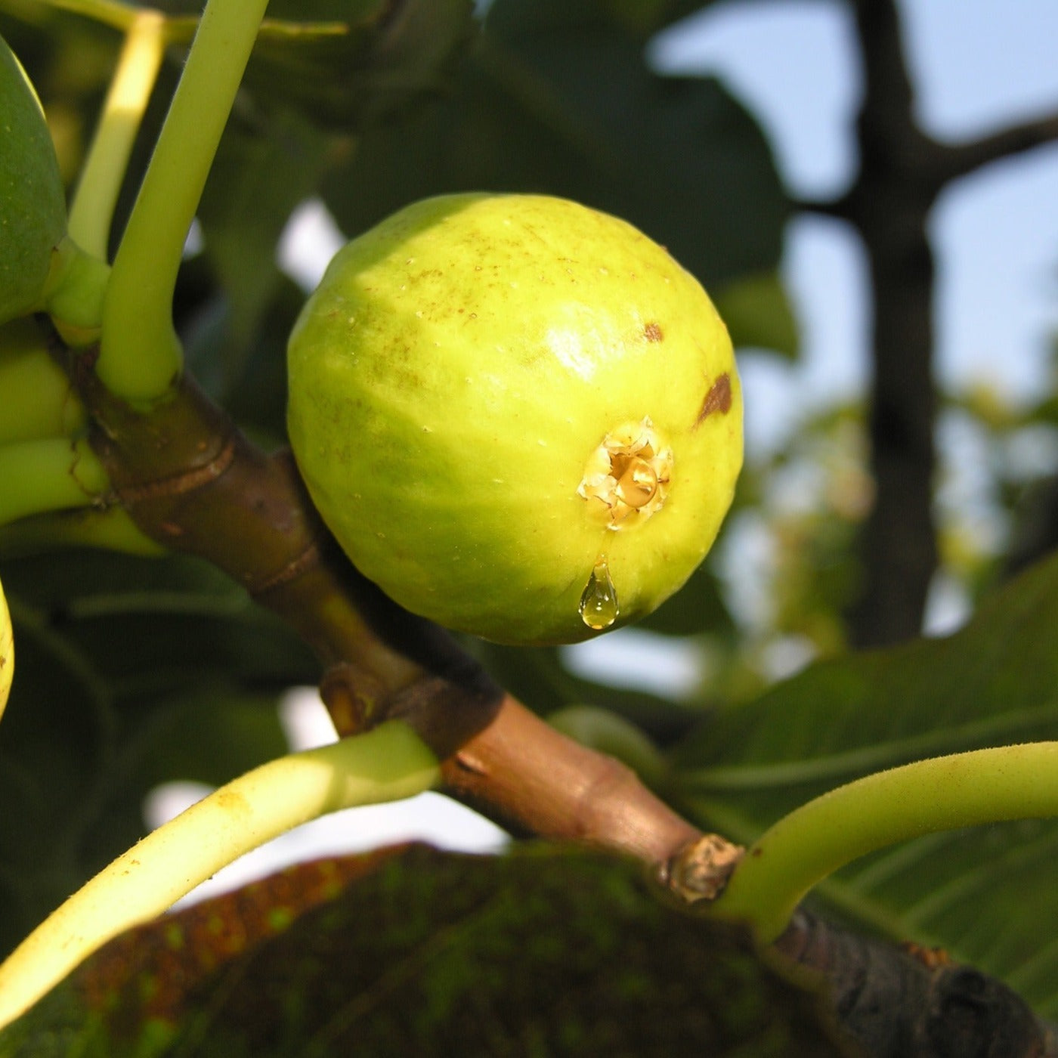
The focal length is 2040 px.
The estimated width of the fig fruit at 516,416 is 4.3 cm.
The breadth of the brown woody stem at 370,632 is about 1.1 cm.
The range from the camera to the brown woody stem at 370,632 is 20.3 cm.
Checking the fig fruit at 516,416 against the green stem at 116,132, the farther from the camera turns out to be the green stem.
